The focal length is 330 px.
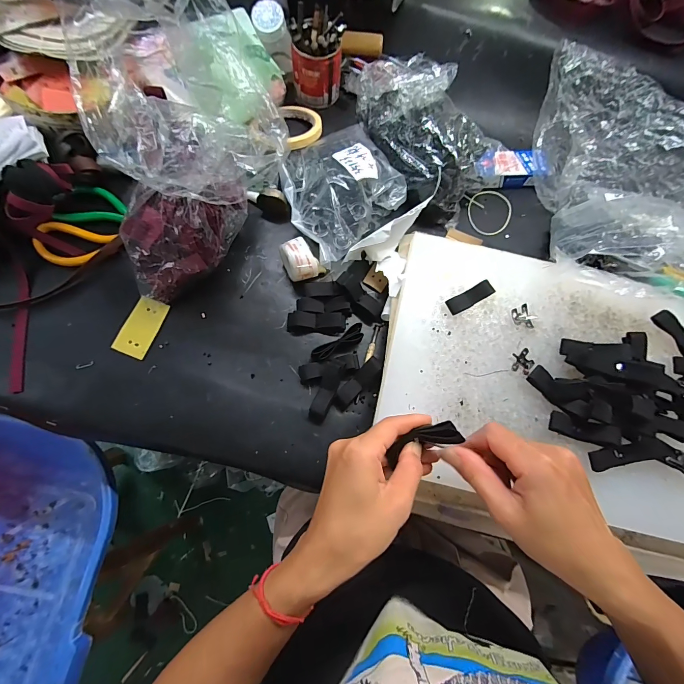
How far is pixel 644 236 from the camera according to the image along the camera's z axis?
0.304 meters

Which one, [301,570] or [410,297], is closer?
[301,570]

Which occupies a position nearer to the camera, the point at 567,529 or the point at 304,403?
the point at 567,529

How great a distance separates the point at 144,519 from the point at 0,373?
0.756 m

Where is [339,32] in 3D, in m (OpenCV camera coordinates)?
(-0.003, -0.370, 0.401)

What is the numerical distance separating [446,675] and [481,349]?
0.841 feet

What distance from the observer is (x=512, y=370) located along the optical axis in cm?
34.0

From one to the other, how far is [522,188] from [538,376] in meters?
0.279

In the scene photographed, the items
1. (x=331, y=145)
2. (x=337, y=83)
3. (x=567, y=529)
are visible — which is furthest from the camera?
(x=337, y=83)

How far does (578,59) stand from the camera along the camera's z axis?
1.404 ft

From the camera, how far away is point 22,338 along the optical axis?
1.173ft

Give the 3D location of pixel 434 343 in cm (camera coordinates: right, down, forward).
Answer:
(9.7, 0.2, 34.4)

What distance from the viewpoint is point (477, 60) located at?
0.464m

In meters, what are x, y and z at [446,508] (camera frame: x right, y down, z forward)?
(0.102, 0.164, 0.324)

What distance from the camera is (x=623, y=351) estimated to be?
335 millimetres

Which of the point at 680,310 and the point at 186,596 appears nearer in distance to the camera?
the point at 680,310

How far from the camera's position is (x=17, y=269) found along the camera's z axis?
373 mm

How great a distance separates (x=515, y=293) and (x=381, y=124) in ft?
0.869

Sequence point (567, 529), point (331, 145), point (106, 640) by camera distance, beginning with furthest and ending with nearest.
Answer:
point (106, 640)
point (331, 145)
point (567, 529)

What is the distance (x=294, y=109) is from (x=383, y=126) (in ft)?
0.444

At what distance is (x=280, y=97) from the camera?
44.9cm

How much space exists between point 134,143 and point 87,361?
22.8 cm

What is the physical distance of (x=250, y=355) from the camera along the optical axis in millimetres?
374
